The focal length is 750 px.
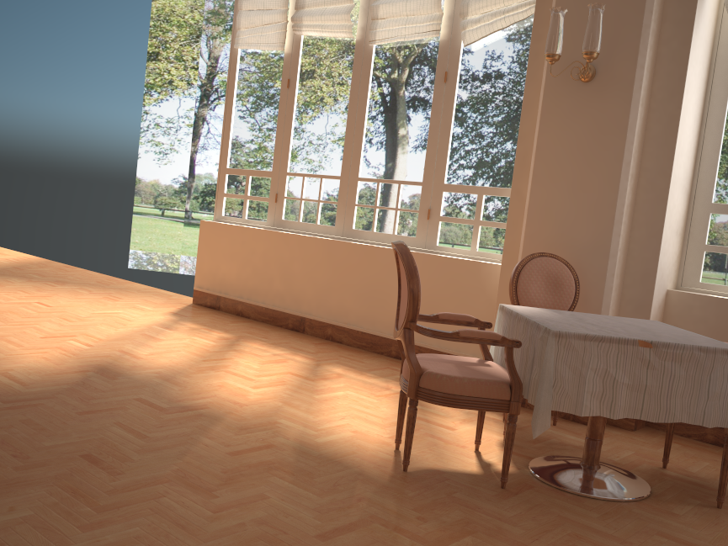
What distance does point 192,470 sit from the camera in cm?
278

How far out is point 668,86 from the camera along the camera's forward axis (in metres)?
4.05

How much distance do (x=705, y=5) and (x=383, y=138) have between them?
8.13ft

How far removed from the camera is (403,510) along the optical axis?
8.65 feet

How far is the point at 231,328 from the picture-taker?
5.97 metres

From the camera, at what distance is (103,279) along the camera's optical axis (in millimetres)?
8118

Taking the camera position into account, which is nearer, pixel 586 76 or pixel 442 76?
pixel 586 76

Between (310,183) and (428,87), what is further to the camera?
(310,183)

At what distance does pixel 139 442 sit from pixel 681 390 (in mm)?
2136

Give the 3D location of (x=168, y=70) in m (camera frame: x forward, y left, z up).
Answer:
(12.68, 3.31, 3.44)

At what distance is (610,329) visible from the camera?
3004 mm

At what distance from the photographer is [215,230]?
22.6 ft

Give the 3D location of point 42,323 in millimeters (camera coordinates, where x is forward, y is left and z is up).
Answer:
(5269, 2275, -357)

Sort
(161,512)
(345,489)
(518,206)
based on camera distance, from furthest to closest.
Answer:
(518,206) > (345,489) > (161,512)

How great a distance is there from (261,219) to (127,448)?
397 cm

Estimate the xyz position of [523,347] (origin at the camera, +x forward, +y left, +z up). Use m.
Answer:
(3.05, -0.65, -0.30)

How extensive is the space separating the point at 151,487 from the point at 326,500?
610 millimetres

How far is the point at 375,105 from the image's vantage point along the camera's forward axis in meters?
5.87

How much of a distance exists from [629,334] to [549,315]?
1.35 feet

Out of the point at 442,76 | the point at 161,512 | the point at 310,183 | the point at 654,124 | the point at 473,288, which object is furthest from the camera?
the point at 310,183

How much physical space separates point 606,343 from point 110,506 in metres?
1.83

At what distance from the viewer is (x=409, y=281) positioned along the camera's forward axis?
2.94 m

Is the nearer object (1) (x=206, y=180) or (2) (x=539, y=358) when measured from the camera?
(2) (x=539, y=358)
